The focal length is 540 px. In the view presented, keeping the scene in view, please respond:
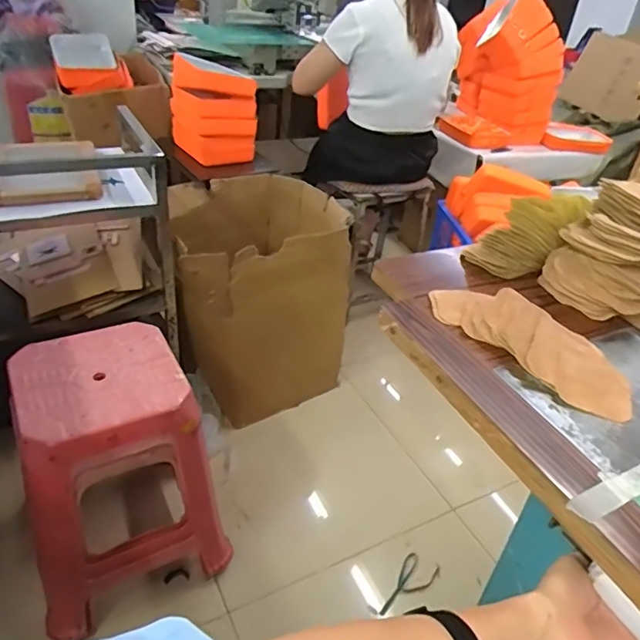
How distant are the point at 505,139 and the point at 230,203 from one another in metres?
1.080

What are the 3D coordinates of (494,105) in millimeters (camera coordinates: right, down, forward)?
(662, -814, 2027)

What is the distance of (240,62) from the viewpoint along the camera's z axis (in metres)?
1.826

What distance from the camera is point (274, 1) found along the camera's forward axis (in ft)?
6.362

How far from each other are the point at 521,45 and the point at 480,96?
0.251m

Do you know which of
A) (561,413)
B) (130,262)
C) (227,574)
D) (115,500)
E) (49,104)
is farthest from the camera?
(49,104)

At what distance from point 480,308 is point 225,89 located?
119.7 cm

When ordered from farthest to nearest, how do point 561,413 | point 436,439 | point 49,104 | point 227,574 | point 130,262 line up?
1. point 436,439
2. point 49,104
3. point 130,262
4. point 227,574
5. point 561,413

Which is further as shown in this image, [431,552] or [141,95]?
[141,95]

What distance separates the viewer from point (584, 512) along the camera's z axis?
17.71 inches

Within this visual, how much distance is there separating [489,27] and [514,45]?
320 mm

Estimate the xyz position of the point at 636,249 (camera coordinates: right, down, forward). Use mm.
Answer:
(402, -90, 680)

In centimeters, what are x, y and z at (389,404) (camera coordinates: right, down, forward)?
(23.9, 28.9, 183.0)

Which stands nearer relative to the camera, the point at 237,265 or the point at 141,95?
the point at 237,265

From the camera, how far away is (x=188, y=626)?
1.035ft

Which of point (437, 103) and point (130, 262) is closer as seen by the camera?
point (130, 262)

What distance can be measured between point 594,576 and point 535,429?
0.435ft

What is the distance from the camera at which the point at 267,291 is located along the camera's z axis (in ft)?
4.174

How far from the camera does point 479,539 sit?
1.268 meters

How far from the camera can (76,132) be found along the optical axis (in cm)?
161.7

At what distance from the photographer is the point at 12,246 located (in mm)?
1249

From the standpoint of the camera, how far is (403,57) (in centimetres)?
146.1

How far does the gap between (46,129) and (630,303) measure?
172.0 cm
